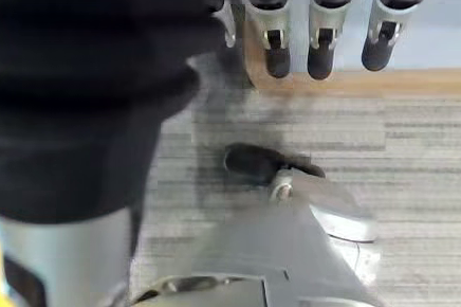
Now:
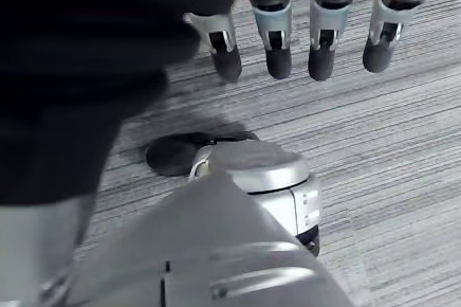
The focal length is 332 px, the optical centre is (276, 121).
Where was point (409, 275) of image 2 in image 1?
out of view
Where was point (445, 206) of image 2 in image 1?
out of view
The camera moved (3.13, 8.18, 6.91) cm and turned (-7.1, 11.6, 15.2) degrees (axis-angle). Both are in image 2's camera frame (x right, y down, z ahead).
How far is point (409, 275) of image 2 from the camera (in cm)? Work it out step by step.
In image 1: out of view, so can't triangulate
Depth: about 64.7 cm
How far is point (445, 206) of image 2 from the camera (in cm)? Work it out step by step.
In image 1: out of view, so can't triangulate
Depth: about 65.9 cm
